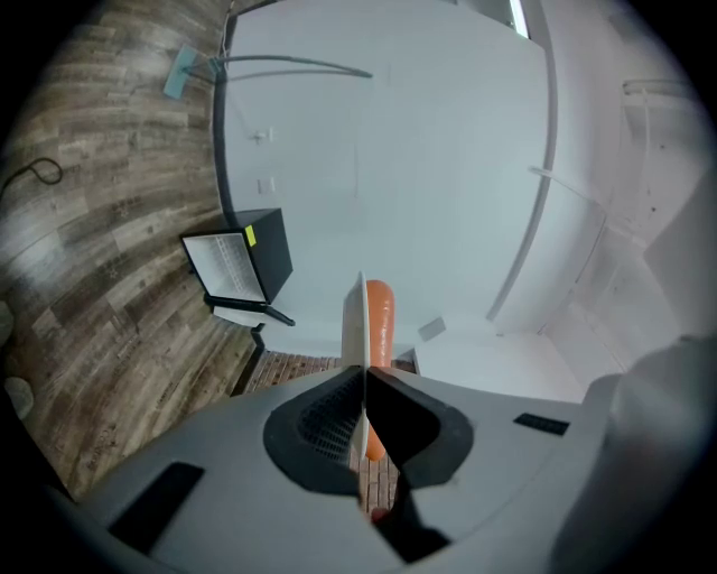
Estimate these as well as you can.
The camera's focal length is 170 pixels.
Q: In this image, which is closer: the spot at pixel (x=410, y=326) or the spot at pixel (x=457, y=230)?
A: spot at pixel (x=457, y=230)
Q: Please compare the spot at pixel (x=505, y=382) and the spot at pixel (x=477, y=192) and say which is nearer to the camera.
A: spot at pixel (x=477, y=192)
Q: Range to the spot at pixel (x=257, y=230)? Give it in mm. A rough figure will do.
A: 651
